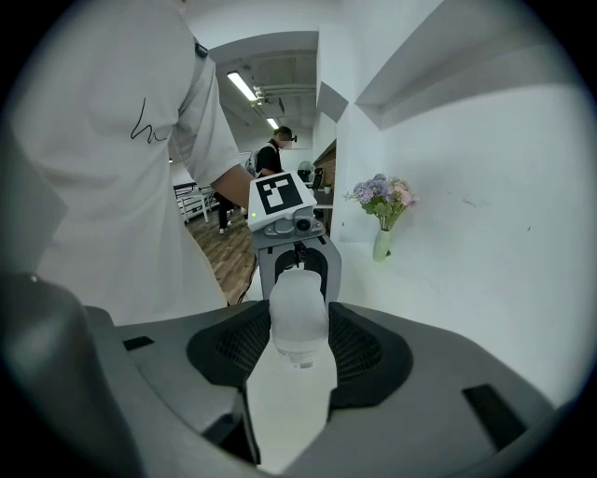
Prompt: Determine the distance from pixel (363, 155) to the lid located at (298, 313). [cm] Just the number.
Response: 88.5

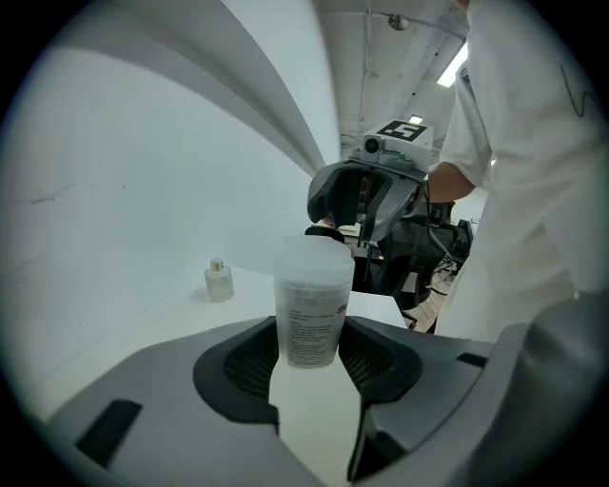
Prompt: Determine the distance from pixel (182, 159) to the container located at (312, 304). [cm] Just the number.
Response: 47.0

